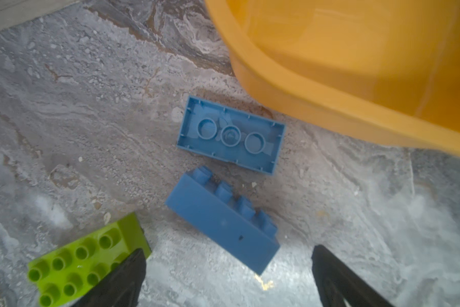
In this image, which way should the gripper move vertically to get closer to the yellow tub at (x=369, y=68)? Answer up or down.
Up.
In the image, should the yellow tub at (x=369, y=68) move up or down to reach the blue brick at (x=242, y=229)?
Down.
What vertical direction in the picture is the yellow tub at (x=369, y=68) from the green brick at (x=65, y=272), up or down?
Up.
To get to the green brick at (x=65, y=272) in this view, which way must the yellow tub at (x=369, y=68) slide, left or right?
Left.
